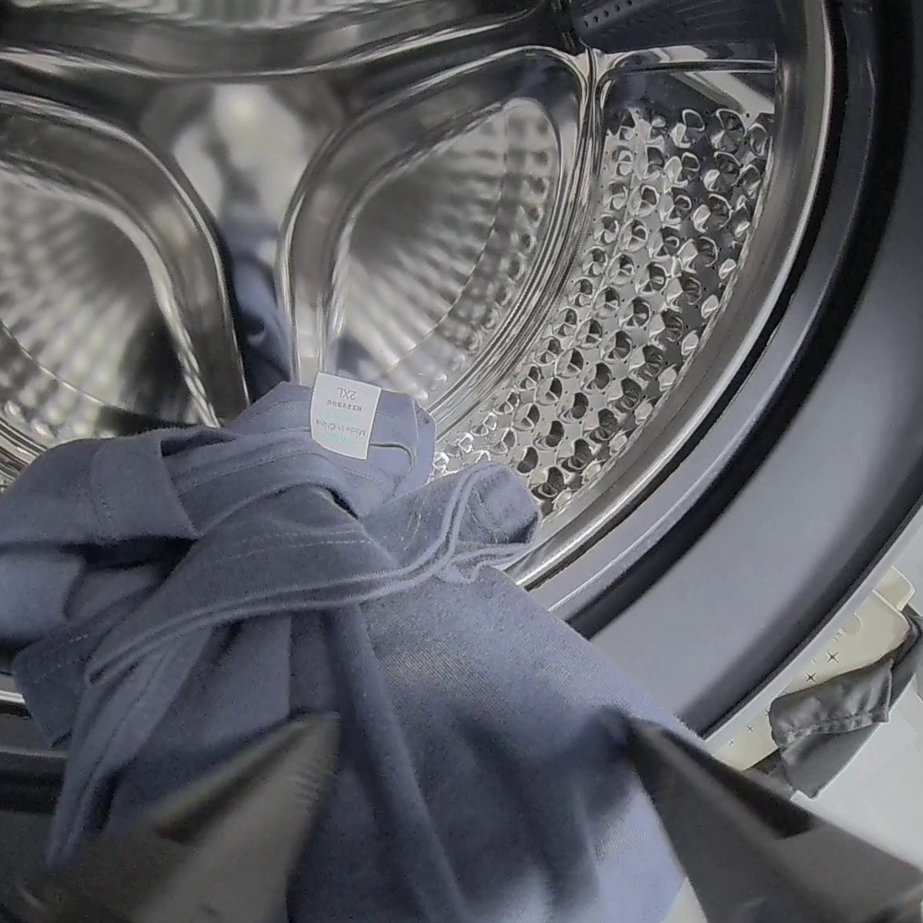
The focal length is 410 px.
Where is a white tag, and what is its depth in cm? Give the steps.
Pixel: (342, 415)
Opposite edges: (310, 409), (373, 423)
Size in the image = √((373 - 310)² + (423 - 409)²) = 65 px
True size ≈ 2.7 cm
Distance = focal length · true size / size in the image = 410 · 2.7 / 65 = 17.0 cm
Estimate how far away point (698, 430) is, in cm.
12.2
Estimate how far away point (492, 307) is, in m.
0.337
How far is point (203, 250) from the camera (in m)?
0.173
